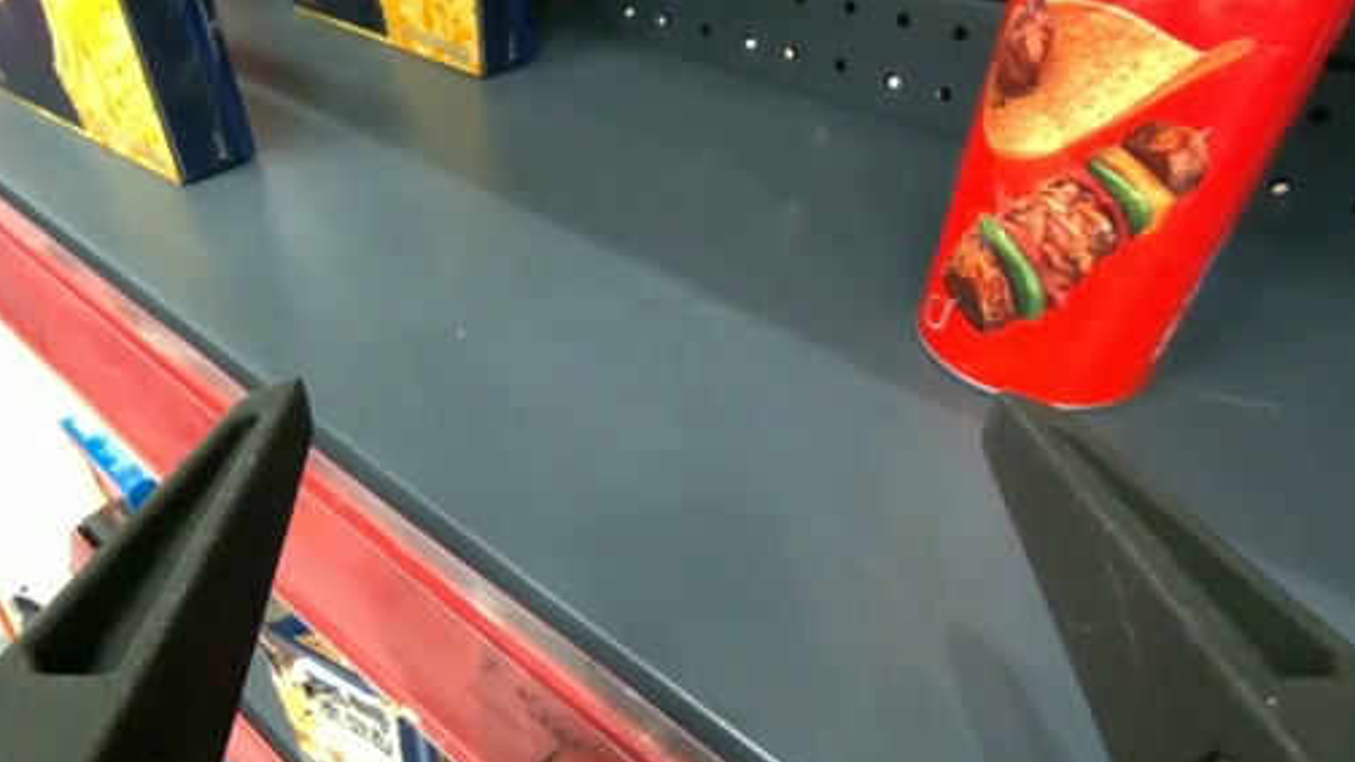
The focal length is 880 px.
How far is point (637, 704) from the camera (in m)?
0.192
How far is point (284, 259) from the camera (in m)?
0.335
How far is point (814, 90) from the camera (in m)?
0.424
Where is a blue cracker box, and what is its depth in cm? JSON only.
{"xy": [95, 33], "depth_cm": 35.4}
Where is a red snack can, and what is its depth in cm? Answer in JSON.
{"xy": [1162, 47], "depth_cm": 18.8}
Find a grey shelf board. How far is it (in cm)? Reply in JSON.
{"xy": [569, 262], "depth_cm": 33.1}
